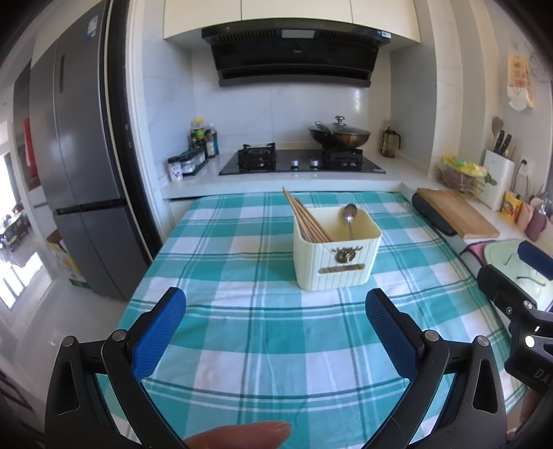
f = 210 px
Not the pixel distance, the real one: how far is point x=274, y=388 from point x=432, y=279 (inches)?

about 16.7in

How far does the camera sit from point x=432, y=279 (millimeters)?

about 402mm

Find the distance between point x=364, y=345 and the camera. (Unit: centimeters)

about 30.2cm

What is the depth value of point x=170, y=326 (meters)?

about 0.088m

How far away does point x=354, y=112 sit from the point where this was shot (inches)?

about 44.5in

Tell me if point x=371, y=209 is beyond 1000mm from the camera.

no

